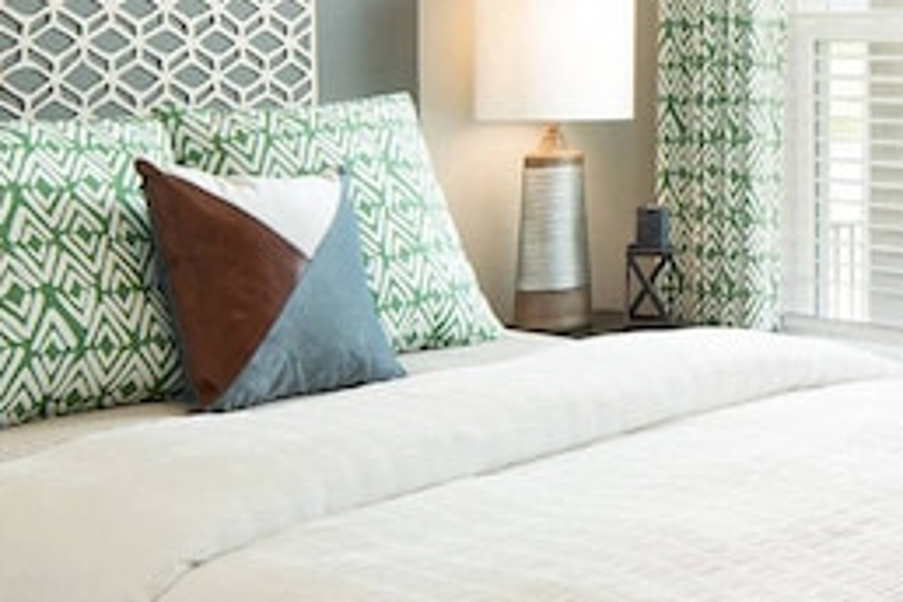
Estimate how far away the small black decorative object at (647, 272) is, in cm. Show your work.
Edge pixels: (651, 204), (650, 324)
Actual size ≈ 27.8 cm
Size in pixels = sqrt((651 - 650)^2 + (324 - 204)^2) = 120 px
Focal length ≈ 1730 px
Depth = focal length * actual size / size in pixels = 1730 * 27.8 / 120 = 400.8 cm
